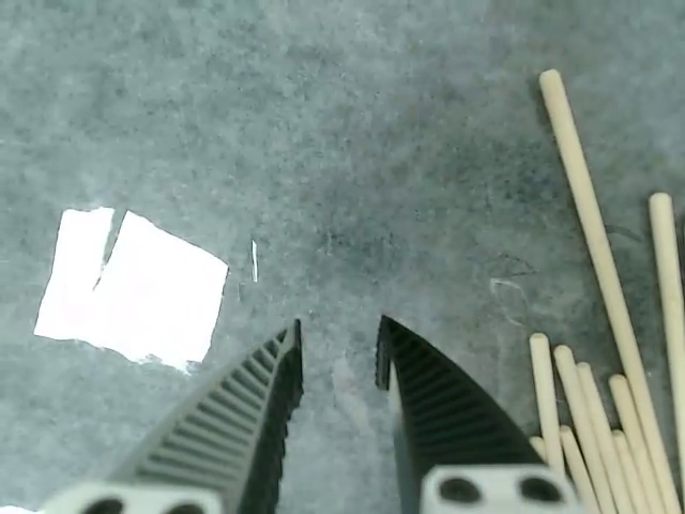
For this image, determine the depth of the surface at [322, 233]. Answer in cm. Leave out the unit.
15
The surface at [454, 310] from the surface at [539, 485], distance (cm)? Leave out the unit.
9
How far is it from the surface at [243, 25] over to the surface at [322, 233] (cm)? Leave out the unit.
6
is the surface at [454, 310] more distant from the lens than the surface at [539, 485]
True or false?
True.
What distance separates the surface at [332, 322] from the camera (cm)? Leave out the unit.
16
